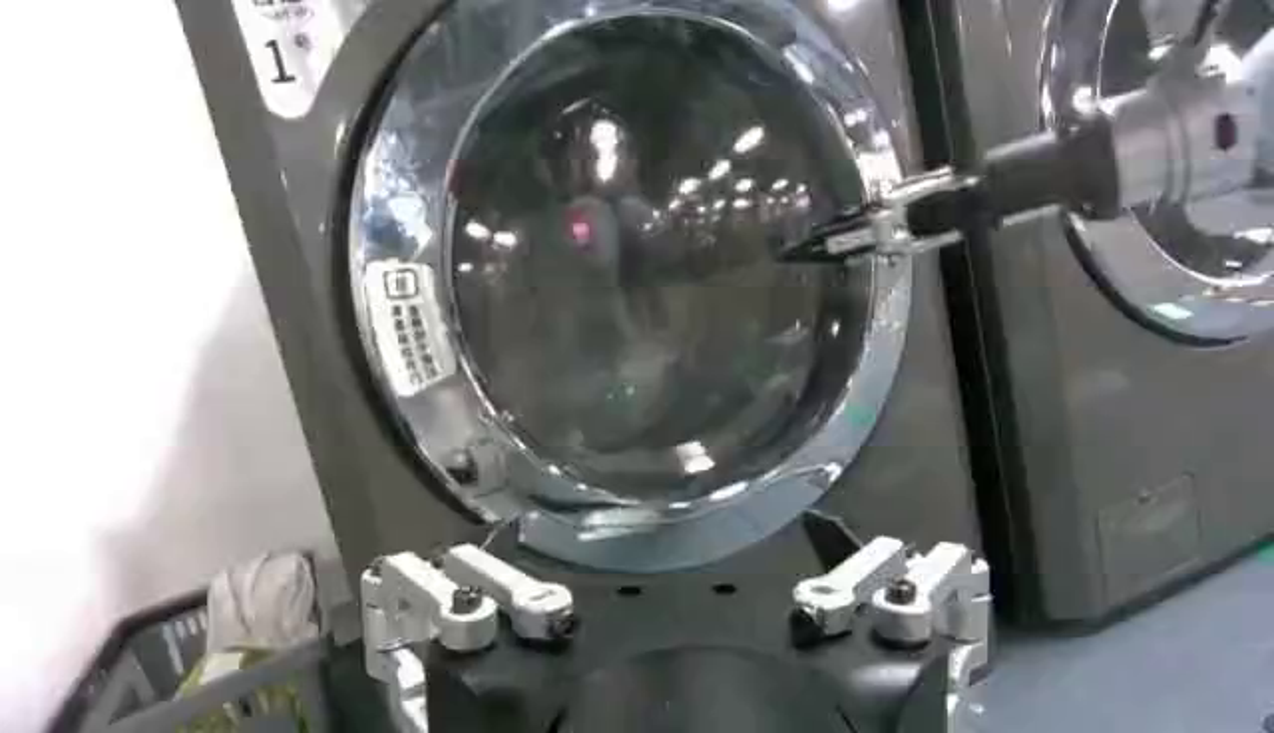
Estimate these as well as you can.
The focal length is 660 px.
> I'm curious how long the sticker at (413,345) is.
roughly 4.0 inches
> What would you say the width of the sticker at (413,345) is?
roughly 2.1 inches
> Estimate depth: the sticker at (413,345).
roughly 20.8 inches
